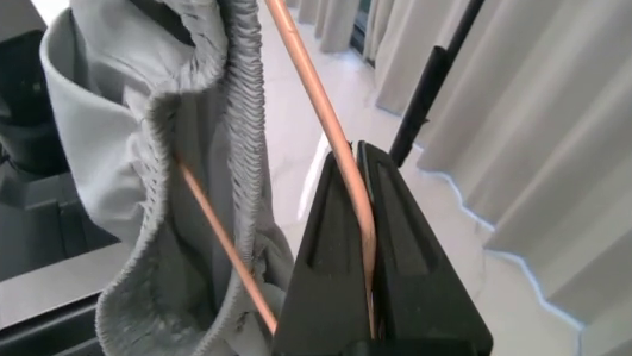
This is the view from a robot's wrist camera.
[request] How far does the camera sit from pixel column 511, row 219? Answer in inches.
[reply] 48.7 in
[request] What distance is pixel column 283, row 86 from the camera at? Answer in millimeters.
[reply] 1761 mm
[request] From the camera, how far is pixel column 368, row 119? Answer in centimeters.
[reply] 170.4 cm
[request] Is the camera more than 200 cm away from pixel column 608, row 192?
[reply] No
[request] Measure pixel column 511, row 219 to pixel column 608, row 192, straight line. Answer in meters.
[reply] 0.290 m
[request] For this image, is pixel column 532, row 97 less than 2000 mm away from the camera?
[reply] Yes
